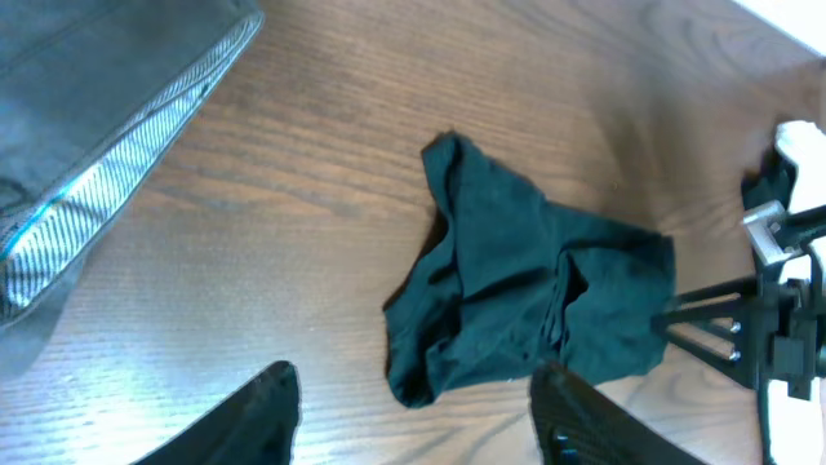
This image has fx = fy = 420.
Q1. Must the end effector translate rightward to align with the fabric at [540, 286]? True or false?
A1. True.

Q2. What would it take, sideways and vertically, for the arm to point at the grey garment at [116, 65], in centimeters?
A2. 13.1 centimeters left, 5.8 centimeters up.

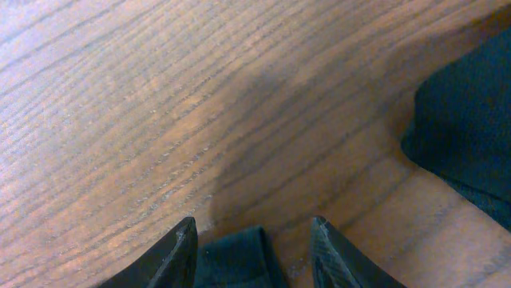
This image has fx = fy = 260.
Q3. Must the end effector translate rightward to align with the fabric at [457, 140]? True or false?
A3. True.

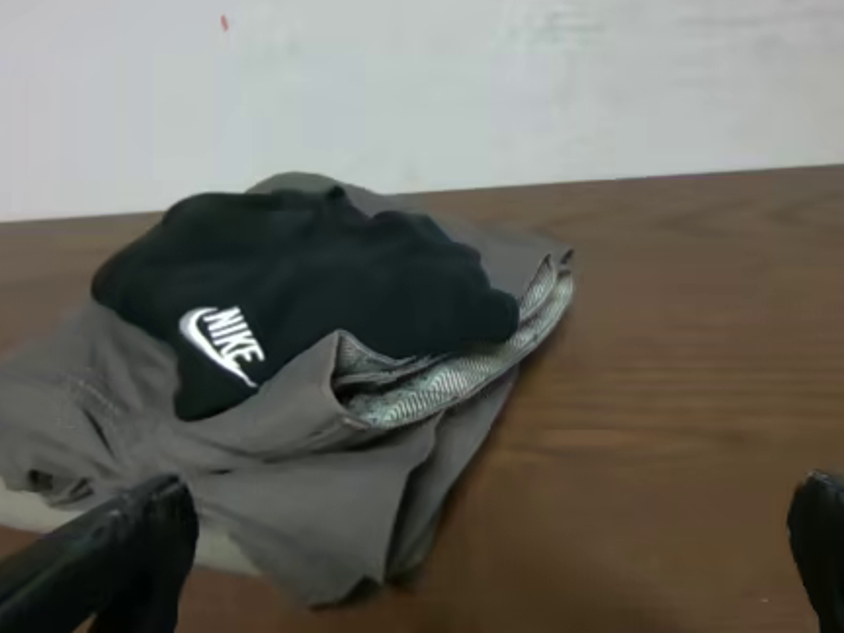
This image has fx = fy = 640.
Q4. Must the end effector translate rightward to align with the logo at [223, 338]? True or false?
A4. False.

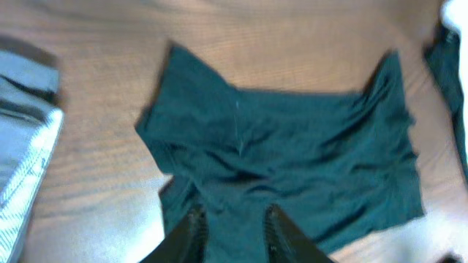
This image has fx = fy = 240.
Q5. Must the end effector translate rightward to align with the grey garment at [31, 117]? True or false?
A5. False.

